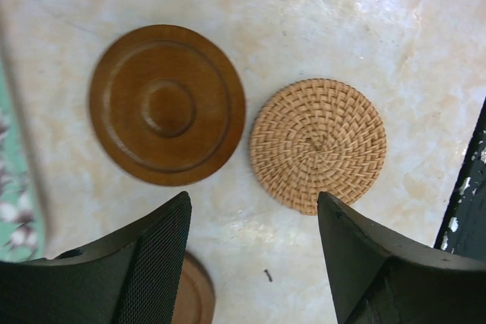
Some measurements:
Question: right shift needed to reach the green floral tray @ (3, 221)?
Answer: no

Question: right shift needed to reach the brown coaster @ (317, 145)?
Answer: yes

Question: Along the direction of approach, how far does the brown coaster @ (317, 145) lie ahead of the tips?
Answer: 6.2cm

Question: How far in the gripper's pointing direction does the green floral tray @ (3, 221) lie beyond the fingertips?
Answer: 2.7cm

